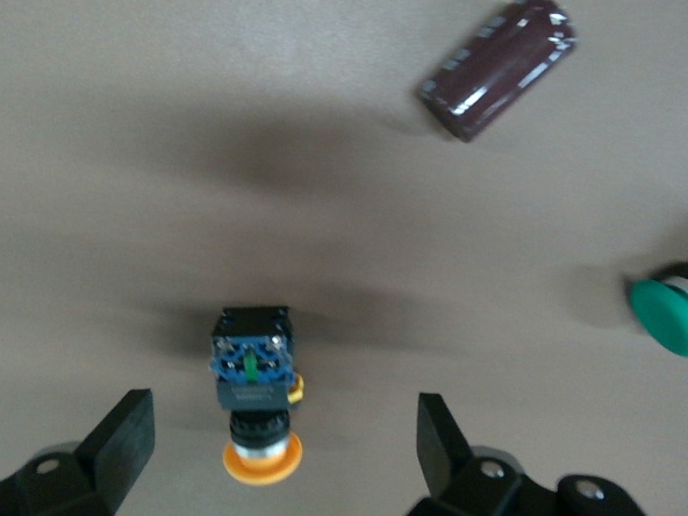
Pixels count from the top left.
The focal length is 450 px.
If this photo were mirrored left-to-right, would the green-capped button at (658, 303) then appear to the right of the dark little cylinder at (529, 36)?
no
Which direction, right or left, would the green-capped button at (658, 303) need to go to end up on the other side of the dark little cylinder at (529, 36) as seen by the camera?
left
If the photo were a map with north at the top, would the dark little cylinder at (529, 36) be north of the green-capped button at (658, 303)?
yes
